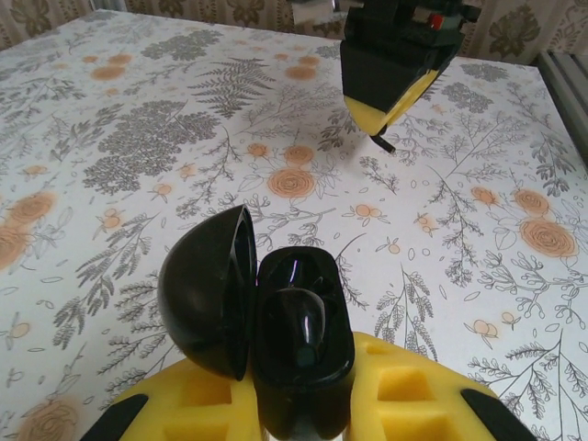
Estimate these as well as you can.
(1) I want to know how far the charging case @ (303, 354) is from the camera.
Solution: I'd say 62 mm.
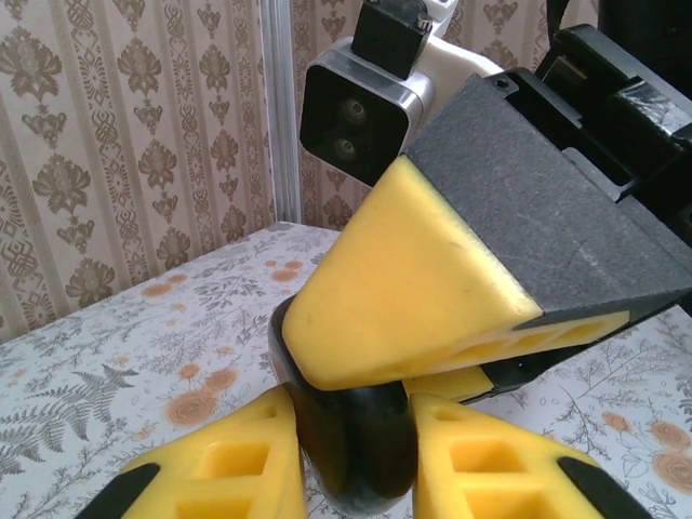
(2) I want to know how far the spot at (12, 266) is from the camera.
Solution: I'd say 483 mm.
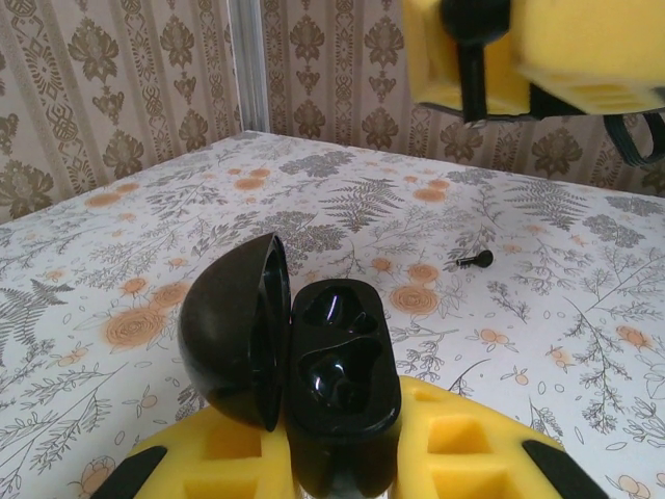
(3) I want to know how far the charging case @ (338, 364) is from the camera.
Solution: I'd say 77 mm.
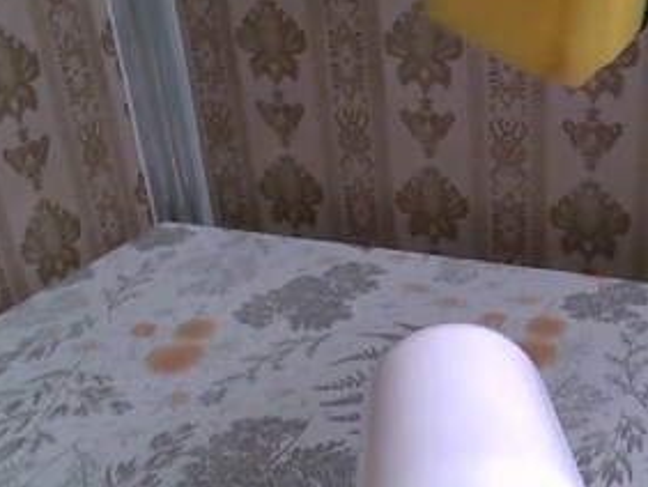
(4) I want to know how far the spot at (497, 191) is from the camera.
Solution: I'd say 756 mm.
